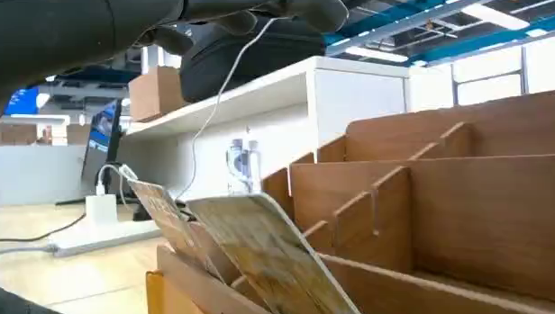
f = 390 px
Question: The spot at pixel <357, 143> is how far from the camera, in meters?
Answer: Approximately 0.282 meters.

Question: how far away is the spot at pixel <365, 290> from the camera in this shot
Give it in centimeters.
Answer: Approximately 11.3 centimeters.

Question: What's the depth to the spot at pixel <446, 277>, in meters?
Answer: Approximately 0.176 meters.

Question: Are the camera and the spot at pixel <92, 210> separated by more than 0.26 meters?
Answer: Yep.

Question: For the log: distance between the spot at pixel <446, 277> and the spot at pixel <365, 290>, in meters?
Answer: Approximately 0.080 meters.

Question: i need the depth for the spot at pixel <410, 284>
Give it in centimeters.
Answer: Approximately 10.0 centimeters.

